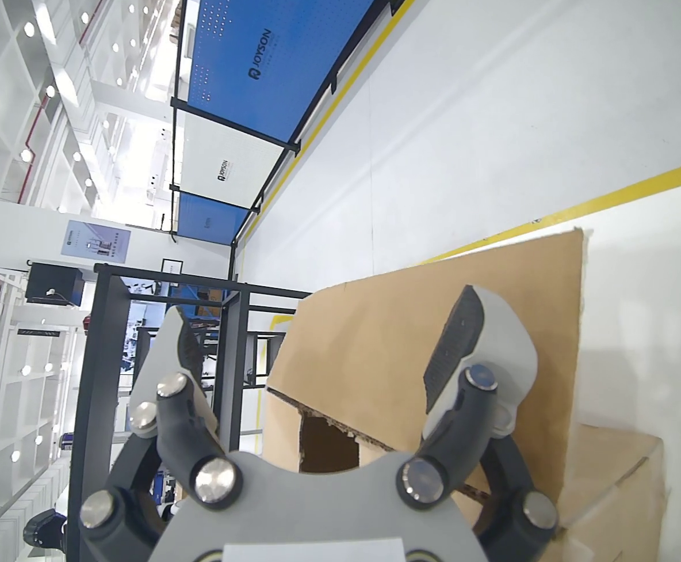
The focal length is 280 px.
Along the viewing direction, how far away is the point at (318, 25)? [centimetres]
Its depth is about 179.8 cm.
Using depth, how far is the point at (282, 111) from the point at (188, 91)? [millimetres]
About 762 mm, straight-line.
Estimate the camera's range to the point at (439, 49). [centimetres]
It's about 133.9 cm away.
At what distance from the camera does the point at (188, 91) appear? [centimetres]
Looks like 218.8 cm.
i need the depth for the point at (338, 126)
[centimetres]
Somewhere near 217.3 cm.
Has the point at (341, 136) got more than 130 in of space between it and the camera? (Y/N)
N
